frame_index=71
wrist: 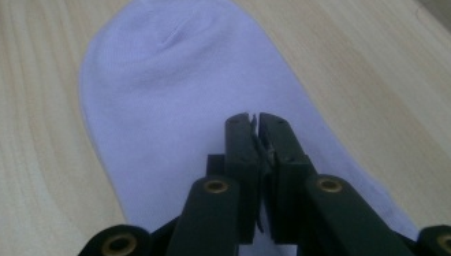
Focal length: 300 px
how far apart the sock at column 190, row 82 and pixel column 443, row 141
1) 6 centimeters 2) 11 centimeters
2
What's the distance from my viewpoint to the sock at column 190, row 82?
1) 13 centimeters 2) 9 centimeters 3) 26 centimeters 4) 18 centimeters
1
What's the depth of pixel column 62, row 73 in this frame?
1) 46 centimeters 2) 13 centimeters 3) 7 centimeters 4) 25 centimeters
2
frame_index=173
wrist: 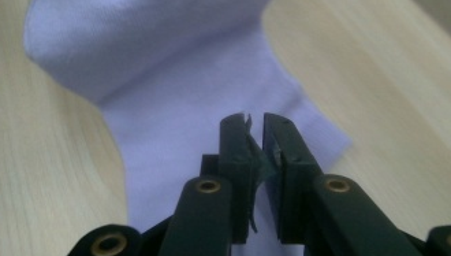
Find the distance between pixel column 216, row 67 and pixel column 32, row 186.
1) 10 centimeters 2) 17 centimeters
1
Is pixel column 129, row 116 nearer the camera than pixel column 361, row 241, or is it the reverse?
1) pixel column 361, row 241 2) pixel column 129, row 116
1
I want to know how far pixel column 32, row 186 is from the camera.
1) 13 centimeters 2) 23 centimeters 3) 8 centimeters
1
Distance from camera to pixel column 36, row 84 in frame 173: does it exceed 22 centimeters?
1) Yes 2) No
2
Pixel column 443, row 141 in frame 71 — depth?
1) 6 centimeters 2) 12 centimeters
2
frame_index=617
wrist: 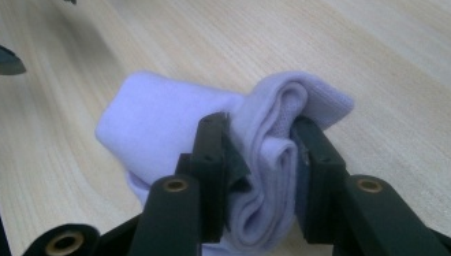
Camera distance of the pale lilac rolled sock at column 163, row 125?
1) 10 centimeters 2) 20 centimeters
1
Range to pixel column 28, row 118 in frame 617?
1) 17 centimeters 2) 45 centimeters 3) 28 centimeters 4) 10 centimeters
1
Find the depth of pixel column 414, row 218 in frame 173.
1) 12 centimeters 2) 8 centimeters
1
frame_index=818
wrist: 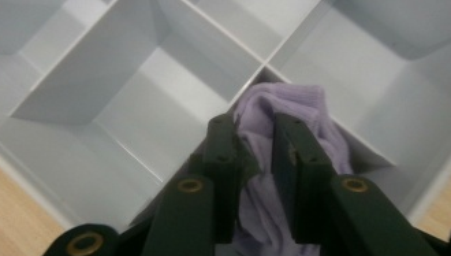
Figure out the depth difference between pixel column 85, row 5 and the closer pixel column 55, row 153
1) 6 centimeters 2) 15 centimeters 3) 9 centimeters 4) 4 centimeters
1
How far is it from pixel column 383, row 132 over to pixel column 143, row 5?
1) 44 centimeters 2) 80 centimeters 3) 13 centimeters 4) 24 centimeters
3
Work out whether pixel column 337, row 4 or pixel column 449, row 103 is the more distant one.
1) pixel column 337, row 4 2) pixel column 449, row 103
1
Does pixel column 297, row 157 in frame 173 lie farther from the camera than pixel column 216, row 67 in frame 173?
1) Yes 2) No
2
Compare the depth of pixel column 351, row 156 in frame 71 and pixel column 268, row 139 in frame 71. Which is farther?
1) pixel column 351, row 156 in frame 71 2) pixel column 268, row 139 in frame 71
1
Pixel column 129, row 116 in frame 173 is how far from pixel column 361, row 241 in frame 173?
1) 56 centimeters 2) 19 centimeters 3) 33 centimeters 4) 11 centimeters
4
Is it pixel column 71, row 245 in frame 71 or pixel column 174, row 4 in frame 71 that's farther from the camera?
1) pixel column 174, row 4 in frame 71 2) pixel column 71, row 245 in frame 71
1
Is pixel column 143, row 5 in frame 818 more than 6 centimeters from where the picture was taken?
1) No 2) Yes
2
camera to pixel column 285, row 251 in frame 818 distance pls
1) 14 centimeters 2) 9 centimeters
2
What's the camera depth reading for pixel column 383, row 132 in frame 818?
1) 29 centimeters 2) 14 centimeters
2
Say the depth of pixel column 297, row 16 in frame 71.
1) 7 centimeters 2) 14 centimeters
2
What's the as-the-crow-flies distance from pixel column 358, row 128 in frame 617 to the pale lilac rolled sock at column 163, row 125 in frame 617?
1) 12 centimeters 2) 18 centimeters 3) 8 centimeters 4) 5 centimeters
3
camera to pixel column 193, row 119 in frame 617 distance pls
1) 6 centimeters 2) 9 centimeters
2
